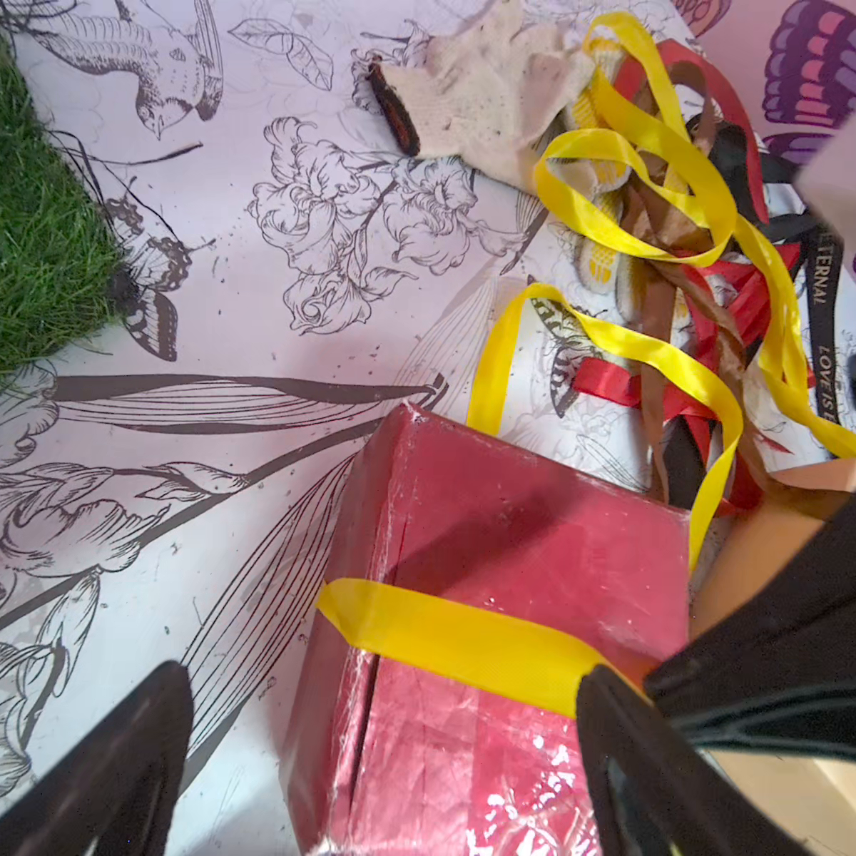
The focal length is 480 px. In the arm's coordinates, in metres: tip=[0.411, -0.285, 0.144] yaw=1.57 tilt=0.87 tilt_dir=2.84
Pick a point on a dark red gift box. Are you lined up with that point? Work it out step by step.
Dark red gift box: at (422, 765)
Going straight down, the gripper lands at: (287, 643)
Error right in the image ≈ 0.031 m
Error up in the image ≈ -0.028 m
Image right, in the arm's axes = (cos(yaw), sin(yaw)) = (cos(1.57), sin(1.57)) = (0.001, 1.000)
Image up, in the arm's axes = (-sin(yaw), cos(yaw)) = (-1.000, 0.001)
Move = error right * image right + error up * image up = 0.031 * (0.001, 1.000) + (-0.028) * (-1.000, 0.001) = (0.028, 0.031) m
New position = tip + move = (0.411, -0.285) + (0.028, 0.031) = (0.439, -0.254) m
Length of the move = sqrt(0.028^2 + 0.031^2) = 0.042 m
Lined up (within 0.02 m)? 0.042 >= 0.02, so no
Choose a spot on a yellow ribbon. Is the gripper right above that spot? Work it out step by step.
Yellow ribbon: at (618, 340)
Going straight down, the gripper lands at: (287, 643)
Error right in the image ≈ 0.204 m
Error up in the image ≈ 0.170 m
Image right, in the arm's axes = (cos(yaw), sin(yaw)) = (cos(1.57), sin(1.57)) = (0.001, 1.000)
Image up, in the arm's axes = (-sin(yaw), cos(yaw)) = (-1.000, 0.001)
Move = error right * image right + error up * image up = 0.204 * (0.001, 1.000) + 0.170 * (-1.000, 0.001) = (-0.170, 0.204) m
New position = tip + move = (0.411, -0.285) + (-0.170, 0.204) = (0.241, -0.081) m
Length of the move = sqrt((-0.170)^2 + 0.204^2) = 0.266 m
Lined up (within 0.02 m)? 0.266 >= 0.02, so no
